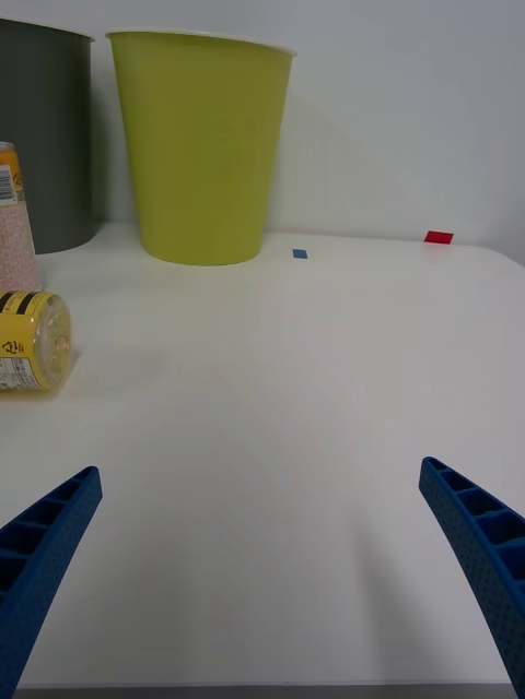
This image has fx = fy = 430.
**Question:** In this photo, does point (96,514) lie less than 46 centimetres from the point the shot was taken from? Answer yes or no.
**Answer:** yes

**Question:** Looking at this photo, would you say point (39,104) is nearer to the camera than point (181,463)? Answer yes or no.
**Answer:** no

**Question:** How far is point (111,403) from me, looking through this camera? Report lengths in centimeters.
**Answer:** Depth: 28.4 centimetres.

**Question:** How far is point (405,555) from where the picture was taken? Report lengths in centimeters.
**Answer:** Roughly 20.4 centimetres from the viewpoint.

**Question:** how far is point (365,335) from point (39,104) in real life
Report lengths in centimeters.
**Answer:** Just about 40.8 centimetres.

